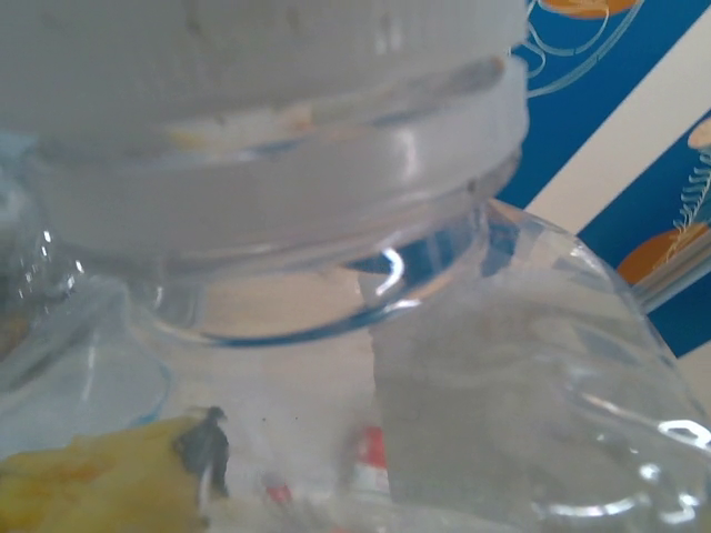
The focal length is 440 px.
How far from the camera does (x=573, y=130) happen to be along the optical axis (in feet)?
1.682

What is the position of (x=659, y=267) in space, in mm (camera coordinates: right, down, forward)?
(550, 2, 784)

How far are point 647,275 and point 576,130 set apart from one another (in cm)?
43.7

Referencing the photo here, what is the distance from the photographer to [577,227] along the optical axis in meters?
0.652

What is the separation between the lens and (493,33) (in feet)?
1.356

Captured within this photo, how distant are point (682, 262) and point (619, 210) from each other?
23.9cm

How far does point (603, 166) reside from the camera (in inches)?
22.28

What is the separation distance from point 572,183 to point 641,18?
20.6cm

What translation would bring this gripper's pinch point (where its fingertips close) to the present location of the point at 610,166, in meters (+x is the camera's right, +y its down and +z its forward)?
(0.332, -0.166, 0.474)

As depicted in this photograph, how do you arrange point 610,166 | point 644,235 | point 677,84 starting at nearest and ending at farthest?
point 677,84, point 610,166, point 644,235

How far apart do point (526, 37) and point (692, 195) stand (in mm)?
424

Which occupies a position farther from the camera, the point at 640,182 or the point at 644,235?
the point at 644,235

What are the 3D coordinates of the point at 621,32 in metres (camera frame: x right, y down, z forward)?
(0.264, -0.232, 0.430)

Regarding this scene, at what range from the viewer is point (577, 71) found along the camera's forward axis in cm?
45.5

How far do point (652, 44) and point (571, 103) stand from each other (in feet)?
0.291

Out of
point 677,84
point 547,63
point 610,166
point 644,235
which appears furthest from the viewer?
point 644,235

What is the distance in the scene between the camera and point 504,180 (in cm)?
54.2

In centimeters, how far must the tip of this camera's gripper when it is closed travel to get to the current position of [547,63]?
46.7

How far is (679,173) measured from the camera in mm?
603

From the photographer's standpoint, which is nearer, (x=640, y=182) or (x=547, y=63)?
(x=547, y=63)

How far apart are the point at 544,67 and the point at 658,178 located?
0.288m

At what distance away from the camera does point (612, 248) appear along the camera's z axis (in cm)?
71.2

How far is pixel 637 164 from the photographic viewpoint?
1.888ft

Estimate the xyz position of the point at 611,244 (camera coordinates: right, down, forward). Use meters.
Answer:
(0.415, -0.034, 0.703)
